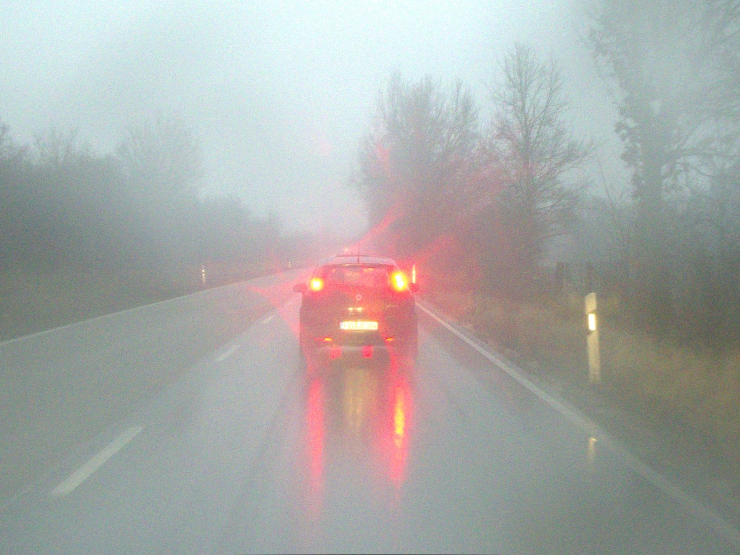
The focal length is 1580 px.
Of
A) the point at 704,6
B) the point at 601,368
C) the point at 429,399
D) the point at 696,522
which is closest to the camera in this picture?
the point at 696,522

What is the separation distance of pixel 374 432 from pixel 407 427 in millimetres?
444

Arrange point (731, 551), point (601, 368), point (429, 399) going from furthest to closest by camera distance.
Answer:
point (429, 399) → point (601, 368) → point (731, 551)

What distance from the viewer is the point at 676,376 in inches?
688

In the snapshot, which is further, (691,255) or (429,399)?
(691,255)

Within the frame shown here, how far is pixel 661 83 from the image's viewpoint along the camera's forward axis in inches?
1125

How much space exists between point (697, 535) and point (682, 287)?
19.4 m

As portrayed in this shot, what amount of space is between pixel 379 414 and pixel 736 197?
955 cm

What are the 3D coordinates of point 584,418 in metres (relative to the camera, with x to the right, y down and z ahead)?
(2.02, 1.32, 14.91)

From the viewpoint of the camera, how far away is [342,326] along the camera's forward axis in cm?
2119

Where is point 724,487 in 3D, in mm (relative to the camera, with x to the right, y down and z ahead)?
(2367, 1391, 10594)

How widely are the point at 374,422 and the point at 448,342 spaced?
1456mm

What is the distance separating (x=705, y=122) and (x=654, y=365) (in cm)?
872

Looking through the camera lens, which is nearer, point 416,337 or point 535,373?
point 535,373

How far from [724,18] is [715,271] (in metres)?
5.31

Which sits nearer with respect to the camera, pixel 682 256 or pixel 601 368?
pixel 601 368

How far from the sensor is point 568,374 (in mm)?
18593

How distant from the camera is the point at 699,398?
1535cm

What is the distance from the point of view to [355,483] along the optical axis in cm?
2116

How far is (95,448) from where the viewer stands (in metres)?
12.5

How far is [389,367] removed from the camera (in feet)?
69.4

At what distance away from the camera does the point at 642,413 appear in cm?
1581

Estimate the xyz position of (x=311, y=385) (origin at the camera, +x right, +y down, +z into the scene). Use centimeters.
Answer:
(-78, 143, 2117)
